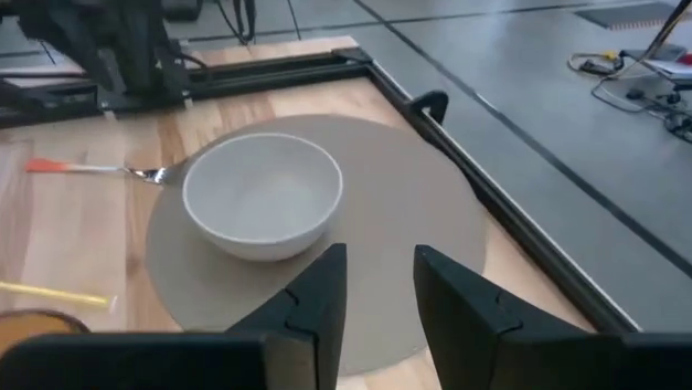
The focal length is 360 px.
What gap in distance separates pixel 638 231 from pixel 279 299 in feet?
6.66

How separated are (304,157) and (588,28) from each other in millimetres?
3892

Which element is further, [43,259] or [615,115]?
[615,115]

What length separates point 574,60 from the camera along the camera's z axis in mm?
2792

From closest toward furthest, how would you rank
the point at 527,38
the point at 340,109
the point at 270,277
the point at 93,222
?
the point at 270,277, the point at 93,222, the point at 340,109, the point at 527,38

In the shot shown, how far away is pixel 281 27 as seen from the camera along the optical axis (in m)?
2.89

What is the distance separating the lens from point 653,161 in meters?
1.96

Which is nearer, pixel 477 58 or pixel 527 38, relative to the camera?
pixel 477 58

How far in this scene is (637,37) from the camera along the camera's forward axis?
297.9 cm

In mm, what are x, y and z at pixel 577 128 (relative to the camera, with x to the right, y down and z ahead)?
(1394, -398, 2152)

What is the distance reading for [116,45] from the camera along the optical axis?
1.518ft

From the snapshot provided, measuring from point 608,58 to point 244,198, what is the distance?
332.2 cm

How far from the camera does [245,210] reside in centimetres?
40.0

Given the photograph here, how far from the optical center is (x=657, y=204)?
172.8 centimetres

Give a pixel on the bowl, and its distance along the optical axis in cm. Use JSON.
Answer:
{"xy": [262, 195], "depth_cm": 41.9}

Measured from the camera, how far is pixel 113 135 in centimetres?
48.1

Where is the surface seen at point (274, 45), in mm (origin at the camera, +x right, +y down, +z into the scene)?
(-136, -282, 682)

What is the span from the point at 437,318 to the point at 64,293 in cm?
36.7
